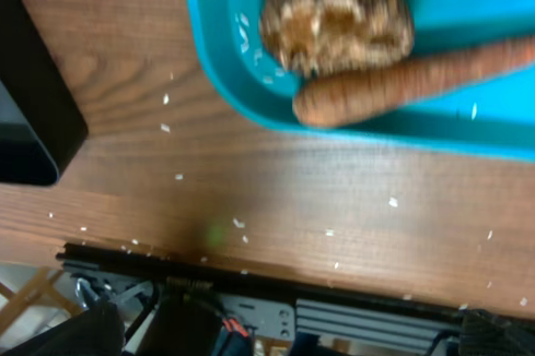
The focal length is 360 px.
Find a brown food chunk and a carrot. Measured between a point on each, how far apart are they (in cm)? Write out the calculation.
Brown food chunk: at (327, 36), depth ≈ 15.6 cm
Carrot: at (341, 98), depth ≈ 16.9 cm
Offset across the image ≈ 2.5 cm
Depth offset = 16.9 − 15.6 = 1.3 cm
Total distance = √(offset across the image² + depth offset²) = √(2.5² + 1.3²) = 2.8 cm
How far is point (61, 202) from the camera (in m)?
0.324
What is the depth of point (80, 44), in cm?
20.8
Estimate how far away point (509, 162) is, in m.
0.202
